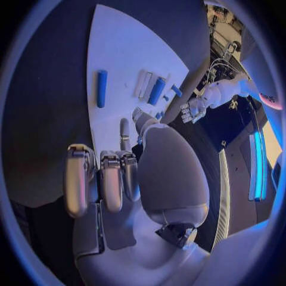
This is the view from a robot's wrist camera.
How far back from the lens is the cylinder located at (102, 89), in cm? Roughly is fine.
Approx. 10 centimetres
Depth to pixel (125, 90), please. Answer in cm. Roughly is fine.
Approx. 16 centimetres
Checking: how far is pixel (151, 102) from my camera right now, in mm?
Approx. 205 millimetres
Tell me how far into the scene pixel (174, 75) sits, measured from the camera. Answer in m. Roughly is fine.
Approx. 0.24 metres
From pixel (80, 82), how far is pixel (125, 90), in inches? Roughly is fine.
Approx. 4 inches
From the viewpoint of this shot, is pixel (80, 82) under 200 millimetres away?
Yes
